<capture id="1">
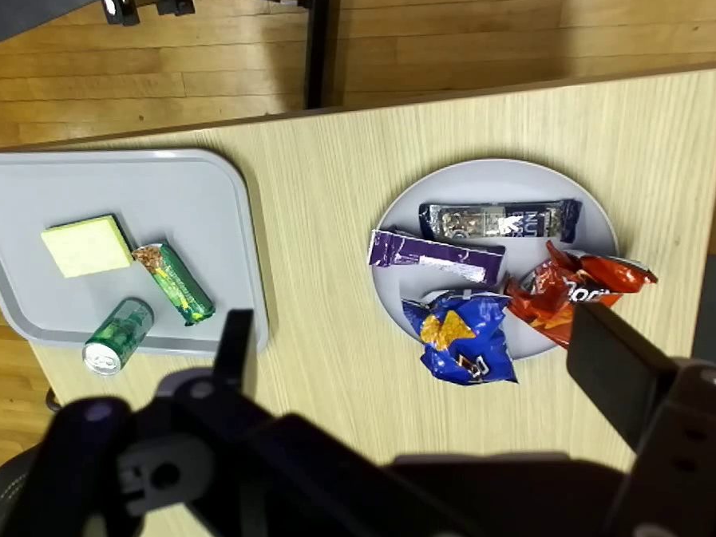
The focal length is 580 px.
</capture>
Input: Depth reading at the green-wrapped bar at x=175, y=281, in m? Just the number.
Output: 0.731
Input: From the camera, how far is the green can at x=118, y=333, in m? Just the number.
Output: 0.728
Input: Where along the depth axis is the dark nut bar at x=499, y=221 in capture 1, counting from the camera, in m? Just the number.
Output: 0.635
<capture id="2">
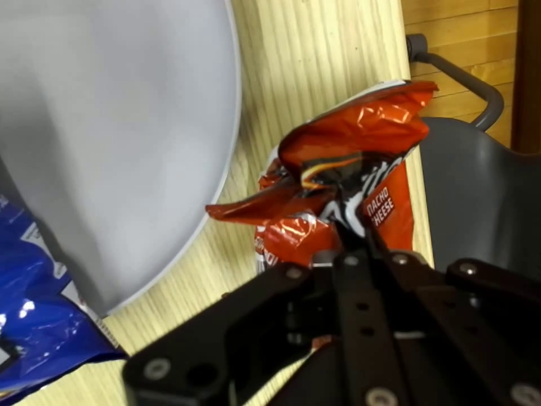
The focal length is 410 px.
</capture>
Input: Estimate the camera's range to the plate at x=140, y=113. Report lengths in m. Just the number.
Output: 0.198
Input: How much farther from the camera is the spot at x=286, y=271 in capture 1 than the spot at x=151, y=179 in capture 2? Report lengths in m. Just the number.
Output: 0.521
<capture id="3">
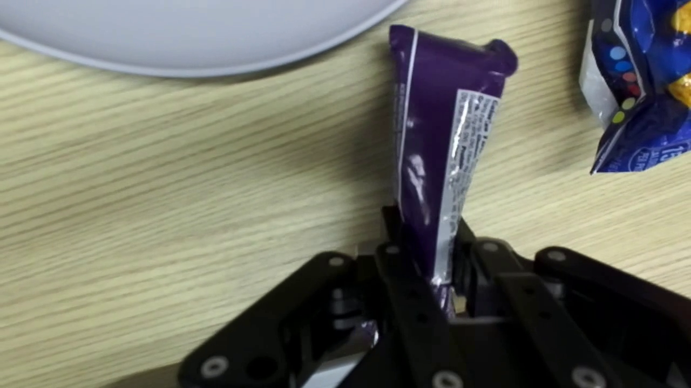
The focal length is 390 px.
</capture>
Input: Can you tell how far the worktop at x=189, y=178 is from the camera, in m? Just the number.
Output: 0.168
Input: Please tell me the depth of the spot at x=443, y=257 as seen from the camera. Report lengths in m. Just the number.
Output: 0.141
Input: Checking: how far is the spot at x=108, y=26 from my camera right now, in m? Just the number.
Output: 0.137
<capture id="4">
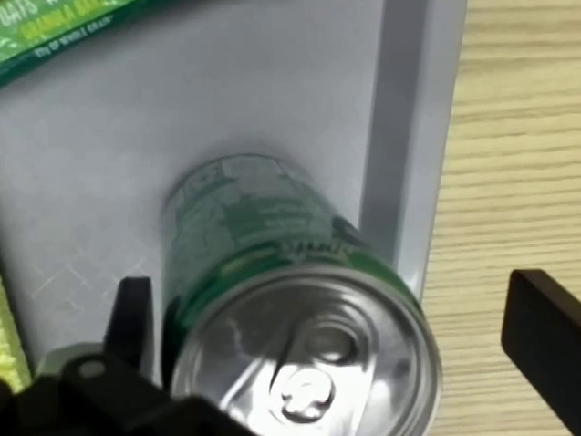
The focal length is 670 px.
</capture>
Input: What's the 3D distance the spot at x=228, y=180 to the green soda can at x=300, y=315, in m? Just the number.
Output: 0.067
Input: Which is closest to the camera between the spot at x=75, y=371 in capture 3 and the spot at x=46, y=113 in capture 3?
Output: spot at x=46, y=113 in capture 3
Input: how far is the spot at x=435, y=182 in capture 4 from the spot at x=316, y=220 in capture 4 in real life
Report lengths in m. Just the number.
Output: 0.083
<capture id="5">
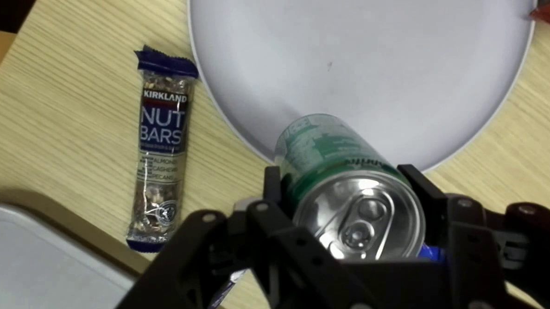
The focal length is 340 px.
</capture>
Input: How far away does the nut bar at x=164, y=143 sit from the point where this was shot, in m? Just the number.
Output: 0.249
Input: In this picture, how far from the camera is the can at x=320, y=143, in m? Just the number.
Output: 0.159
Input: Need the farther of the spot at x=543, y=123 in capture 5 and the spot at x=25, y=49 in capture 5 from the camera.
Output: spot at x=543, y=123 in capture 5
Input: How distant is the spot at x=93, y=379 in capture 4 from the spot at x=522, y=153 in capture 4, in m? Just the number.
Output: 0.184
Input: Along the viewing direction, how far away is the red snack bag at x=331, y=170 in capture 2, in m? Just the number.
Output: 0.155
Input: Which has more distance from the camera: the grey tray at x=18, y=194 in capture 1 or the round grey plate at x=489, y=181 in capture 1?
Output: grey tray
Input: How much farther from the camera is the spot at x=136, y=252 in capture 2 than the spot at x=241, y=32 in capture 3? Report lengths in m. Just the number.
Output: 0.074
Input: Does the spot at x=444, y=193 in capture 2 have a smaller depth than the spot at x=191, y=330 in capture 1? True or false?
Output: true
